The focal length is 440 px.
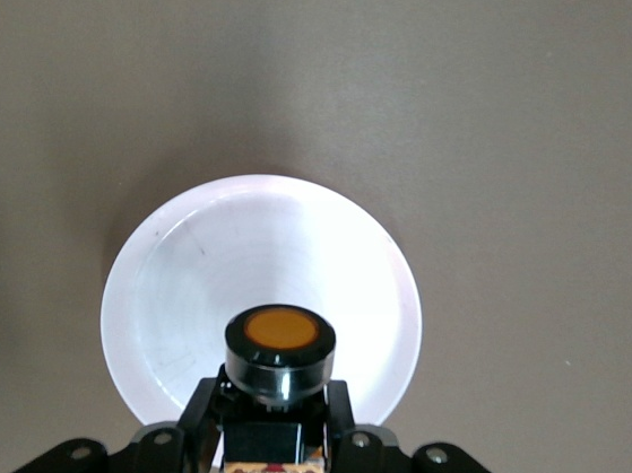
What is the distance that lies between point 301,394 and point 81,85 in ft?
0.671

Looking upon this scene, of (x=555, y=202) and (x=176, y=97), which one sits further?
(x=555, y=202)

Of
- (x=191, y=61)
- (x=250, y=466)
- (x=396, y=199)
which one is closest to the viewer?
(x=250, y=466)

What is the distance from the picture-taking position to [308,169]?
24.8 cm

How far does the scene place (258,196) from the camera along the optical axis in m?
0.238

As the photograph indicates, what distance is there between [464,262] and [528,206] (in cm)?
5.0

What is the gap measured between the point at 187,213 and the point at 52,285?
9.7 centimetres

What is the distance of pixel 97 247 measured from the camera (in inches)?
9.85

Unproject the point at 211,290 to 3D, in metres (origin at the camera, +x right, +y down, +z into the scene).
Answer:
(-0.060, 0.032, 0.252)

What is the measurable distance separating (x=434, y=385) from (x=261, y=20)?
24.1 centimetres

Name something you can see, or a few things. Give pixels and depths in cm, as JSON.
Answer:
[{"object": "pink plate", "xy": [166, 303], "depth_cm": 25.2}, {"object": "orange switch", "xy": [277, 332], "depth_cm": 14.2}]

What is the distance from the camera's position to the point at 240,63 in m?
0.235

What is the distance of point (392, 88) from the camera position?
243 mm

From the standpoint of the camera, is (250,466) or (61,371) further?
(61,371)

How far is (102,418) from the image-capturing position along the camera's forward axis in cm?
27.3

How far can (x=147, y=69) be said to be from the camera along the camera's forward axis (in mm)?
232

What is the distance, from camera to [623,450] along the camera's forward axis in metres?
0.303

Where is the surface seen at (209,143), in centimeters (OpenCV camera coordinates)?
(-5.9, -5.1, 24.2)
